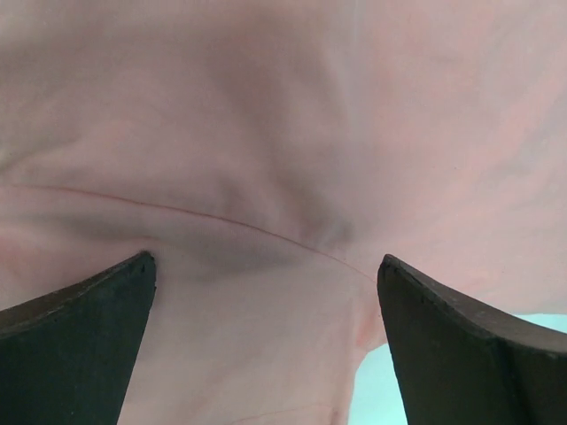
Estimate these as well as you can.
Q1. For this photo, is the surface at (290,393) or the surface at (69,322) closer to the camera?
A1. Of the two, the surface at (290,393) and the surface at (69,322), the one nearest the camera is the surface at (69,322).

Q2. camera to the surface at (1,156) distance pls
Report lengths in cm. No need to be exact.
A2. Measured from the camera, the surface at (1,156) is 12 centimeters away.

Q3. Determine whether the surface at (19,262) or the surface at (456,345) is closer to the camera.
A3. Of the surface at (19,262) and the surface at (456,345), the camera is closer to the surface at (456,345).

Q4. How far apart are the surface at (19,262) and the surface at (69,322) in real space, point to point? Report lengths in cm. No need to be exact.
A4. As the crow flies, the surface at (19,262) to the surface at (69,322) is 6 centimeters.

